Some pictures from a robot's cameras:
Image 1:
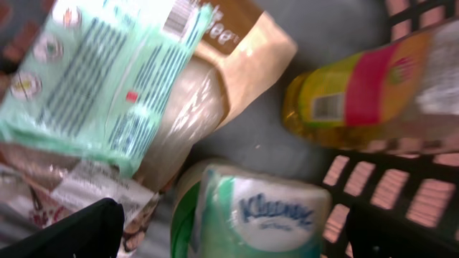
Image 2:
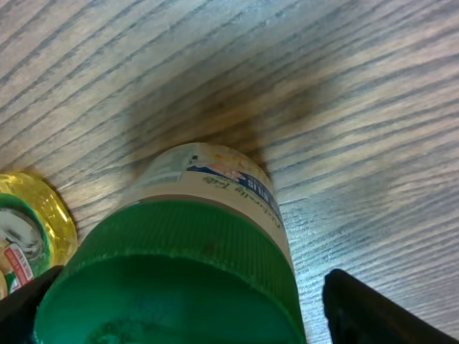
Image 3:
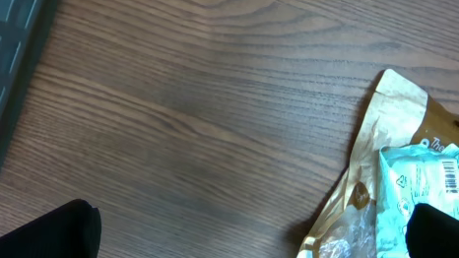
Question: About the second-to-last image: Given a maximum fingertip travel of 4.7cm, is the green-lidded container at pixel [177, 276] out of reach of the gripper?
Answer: No.

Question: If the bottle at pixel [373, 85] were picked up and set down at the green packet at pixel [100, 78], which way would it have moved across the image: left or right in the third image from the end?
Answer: Left.

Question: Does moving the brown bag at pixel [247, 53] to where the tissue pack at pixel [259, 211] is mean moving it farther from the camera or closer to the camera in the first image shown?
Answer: Closer.

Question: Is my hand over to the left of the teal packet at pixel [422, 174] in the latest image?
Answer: Yes.

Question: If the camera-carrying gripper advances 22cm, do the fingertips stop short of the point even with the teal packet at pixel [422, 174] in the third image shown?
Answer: No.

